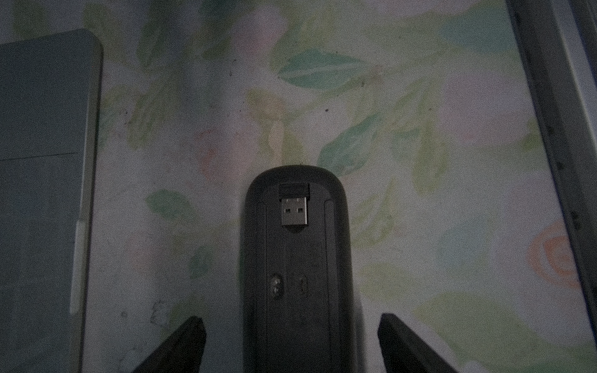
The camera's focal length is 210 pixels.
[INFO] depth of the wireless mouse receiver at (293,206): 0.10 m.
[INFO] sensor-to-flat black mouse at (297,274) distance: 0.09 m.
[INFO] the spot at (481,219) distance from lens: 0.11 m.
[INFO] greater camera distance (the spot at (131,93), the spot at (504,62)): The spot at (131,93).
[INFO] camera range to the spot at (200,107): 0.14 m.
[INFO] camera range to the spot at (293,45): 0.13 m.
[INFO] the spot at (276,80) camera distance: 0.13 m.
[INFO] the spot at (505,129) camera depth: 0.11 m.
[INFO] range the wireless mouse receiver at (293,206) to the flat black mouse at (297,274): 0.03 m.
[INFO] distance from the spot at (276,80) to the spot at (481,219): 0.14 m.
